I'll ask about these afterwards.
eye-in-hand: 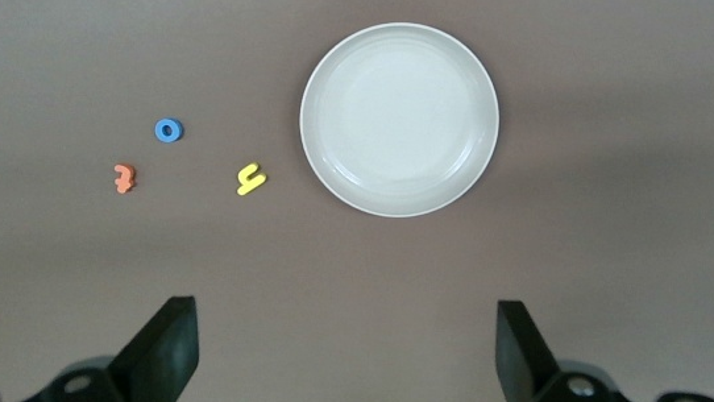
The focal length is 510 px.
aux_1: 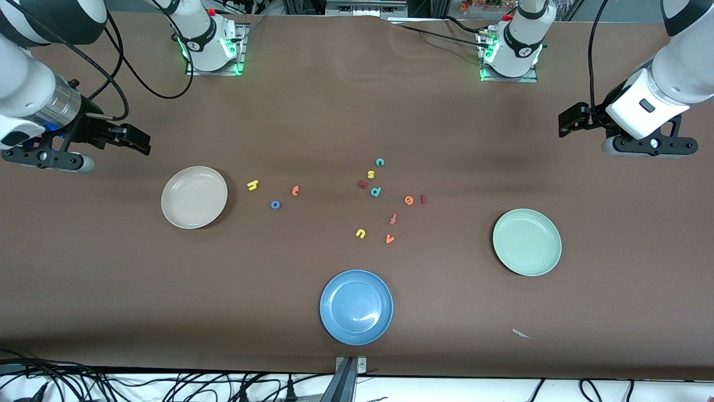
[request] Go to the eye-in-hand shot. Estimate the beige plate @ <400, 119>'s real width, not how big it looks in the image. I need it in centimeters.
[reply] 19.9
